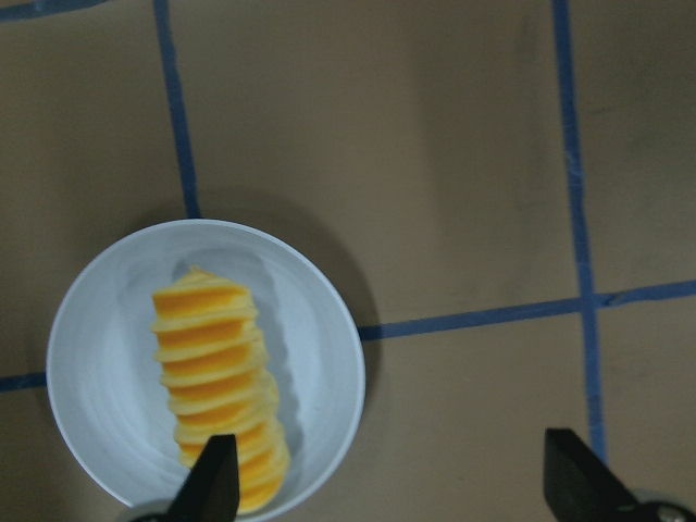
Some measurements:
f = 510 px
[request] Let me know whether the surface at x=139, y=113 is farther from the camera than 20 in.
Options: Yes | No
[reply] No
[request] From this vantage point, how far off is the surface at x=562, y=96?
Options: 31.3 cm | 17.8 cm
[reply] 31.3 cm
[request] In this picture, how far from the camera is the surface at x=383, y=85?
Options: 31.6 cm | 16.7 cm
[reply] 31.6 cm
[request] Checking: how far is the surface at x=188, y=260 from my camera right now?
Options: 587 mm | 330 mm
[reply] 330 mm
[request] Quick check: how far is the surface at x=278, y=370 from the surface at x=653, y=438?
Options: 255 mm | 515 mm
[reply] 255 mm
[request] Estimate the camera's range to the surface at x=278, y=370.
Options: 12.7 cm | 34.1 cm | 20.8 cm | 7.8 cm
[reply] 34.1 cm
